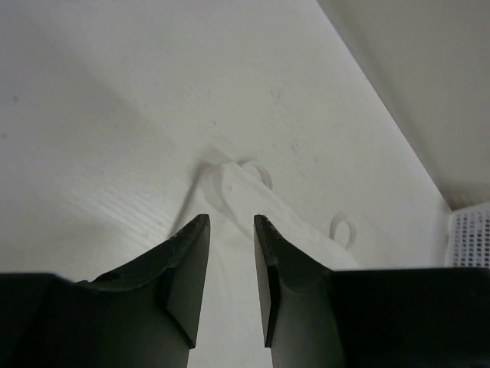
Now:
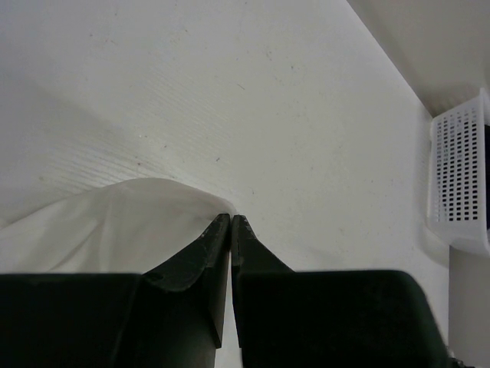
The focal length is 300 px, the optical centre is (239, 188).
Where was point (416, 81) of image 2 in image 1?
[438, 173]
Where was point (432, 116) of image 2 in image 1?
[452, 209]
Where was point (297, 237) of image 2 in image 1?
hidden
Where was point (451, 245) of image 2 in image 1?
hidden
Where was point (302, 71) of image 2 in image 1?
[325, 164]
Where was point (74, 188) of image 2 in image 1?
hidden
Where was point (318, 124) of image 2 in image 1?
[336, 219]
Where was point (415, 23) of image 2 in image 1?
[442, 122]
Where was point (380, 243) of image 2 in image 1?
hidden
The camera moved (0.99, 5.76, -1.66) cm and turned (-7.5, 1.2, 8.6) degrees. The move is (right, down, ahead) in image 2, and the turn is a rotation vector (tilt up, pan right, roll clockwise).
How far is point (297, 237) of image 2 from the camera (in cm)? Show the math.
Same point in image 1: hidden, so can't triangulate
Depth by eye ~ 35.5 cm
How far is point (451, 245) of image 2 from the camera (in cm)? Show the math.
Same point in image 1: hidden, so can't triangulate
Depth by eye ~ 72.0 cm
